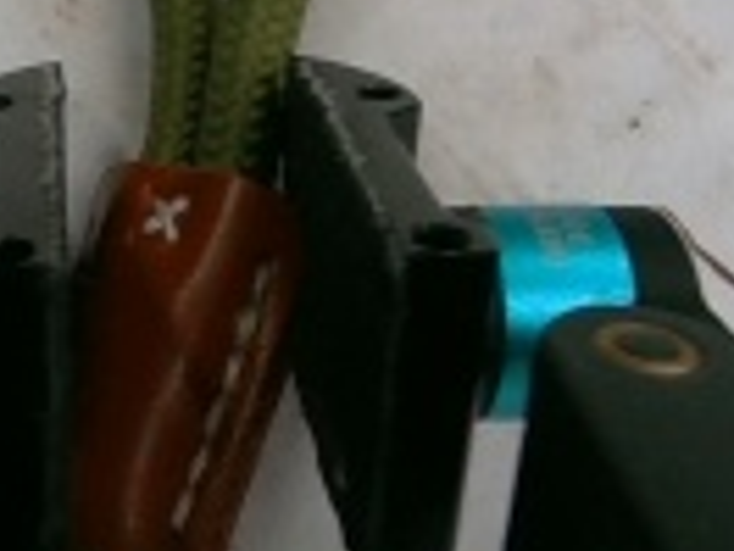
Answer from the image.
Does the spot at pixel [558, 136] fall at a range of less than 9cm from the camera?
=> No.
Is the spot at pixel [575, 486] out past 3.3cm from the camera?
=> Yes.
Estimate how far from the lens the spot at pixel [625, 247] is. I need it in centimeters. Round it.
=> 9cm.
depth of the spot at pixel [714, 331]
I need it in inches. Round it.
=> 3in.
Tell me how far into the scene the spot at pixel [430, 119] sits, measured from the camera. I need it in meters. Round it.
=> 0.12m.
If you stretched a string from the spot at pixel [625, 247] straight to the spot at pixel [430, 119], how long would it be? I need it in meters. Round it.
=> 0.03m.
